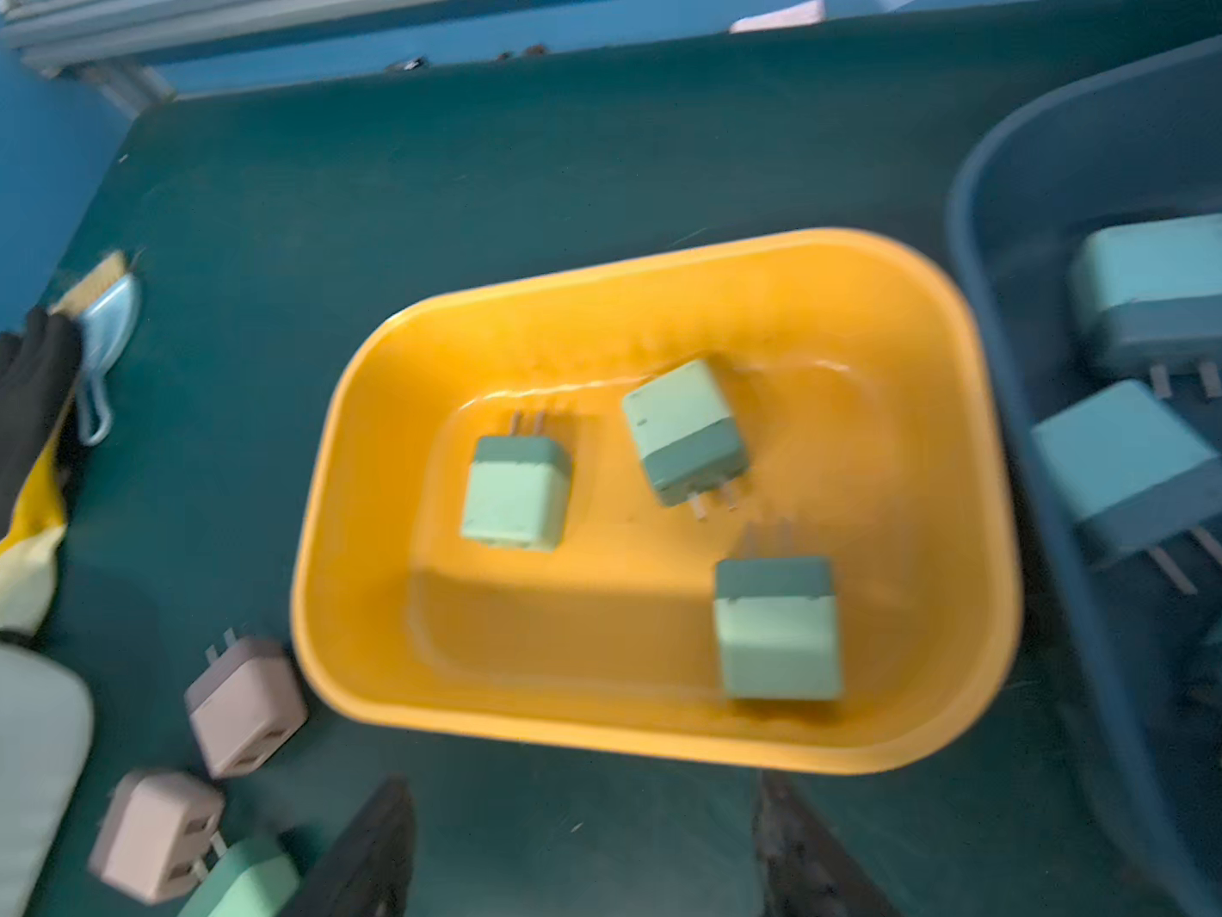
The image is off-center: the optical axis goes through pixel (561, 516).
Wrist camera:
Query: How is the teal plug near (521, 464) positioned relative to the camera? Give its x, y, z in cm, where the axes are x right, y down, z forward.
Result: (-2.1, -1.1, 25.8)
